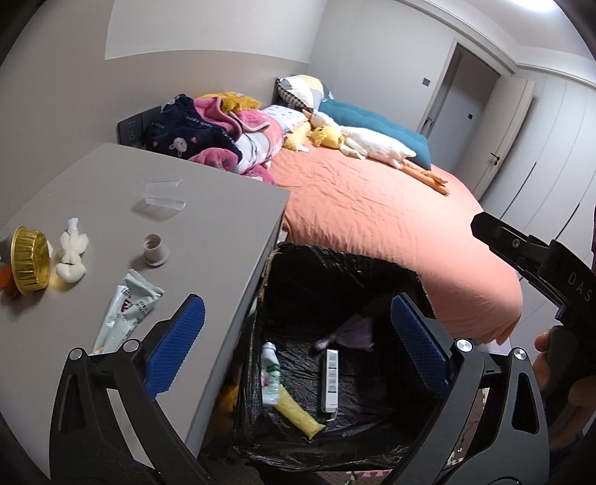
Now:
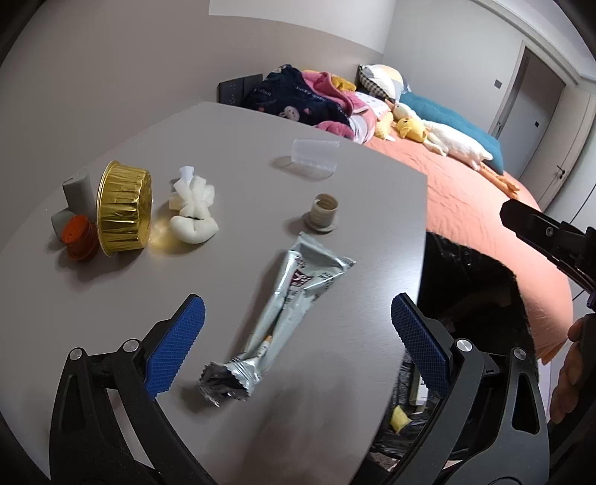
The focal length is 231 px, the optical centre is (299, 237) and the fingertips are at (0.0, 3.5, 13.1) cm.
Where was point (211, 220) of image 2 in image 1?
[79, 264]
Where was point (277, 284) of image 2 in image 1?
[108, 311]
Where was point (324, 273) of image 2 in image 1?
[140, 301]
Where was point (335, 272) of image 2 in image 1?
[148, 301]
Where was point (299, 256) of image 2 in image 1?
[126, 289]
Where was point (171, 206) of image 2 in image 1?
[59, 254]
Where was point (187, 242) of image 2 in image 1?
[67, 282]
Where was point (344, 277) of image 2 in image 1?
[161, 303]
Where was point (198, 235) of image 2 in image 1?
[72, 276]
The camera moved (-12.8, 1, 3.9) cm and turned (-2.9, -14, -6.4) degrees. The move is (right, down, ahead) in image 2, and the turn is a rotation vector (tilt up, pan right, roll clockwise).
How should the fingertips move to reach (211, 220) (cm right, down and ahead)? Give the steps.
Same point in image 1: (79, 264)
Lens distortion: too large to triangulate
Estimated depth ≈ 18.8 cm
Right of the camera ≈ -7.6 cm
Down from the camera ≈ -1.5 cm
Offset = (right, down, depth) - fingertips = (-7.6, -1.5, 18.8) - (0.0, 3.5, 13.1) = (-7.6, -5.0, 5.7) cm
Would the fingertips close on that exact spot? no
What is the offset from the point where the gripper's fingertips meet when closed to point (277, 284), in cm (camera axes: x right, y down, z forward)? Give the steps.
Same point in image 1: (108, 311)
Lens distortion: too large to triangulate
Estimated depth ≈ 15.7 cm
Right of the camera = (x - centre x) · depth / focal length = (277 - 299) · 15.7 / 231 = -1.5 cm
Down from the camera = (y - centre y) · depth / focal length = (284 - 237) · 15.7 / 231 = 3.2 cm
Offset = (right, down, depth) - fingertips = (-1.5, 3.2, 15.7) - (0.0, 3.5, 13.1) = (-1.5, -0.3, 2.6) cm
Would the fingertips close on that exact spot? no
